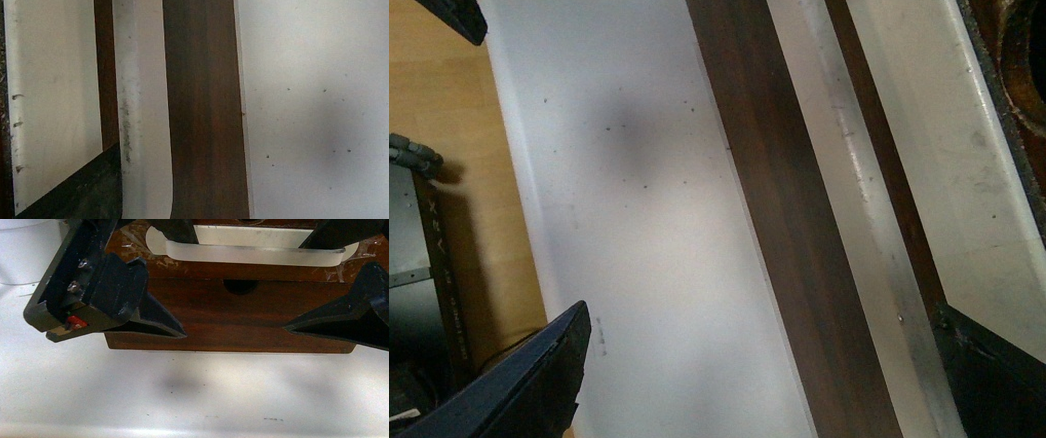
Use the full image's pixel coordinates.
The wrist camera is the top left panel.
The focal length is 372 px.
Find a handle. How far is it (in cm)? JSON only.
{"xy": [139, 98], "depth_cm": 9.0}
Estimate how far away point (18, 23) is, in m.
0.095
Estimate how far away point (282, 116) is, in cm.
25.1
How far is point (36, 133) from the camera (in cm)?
9.9
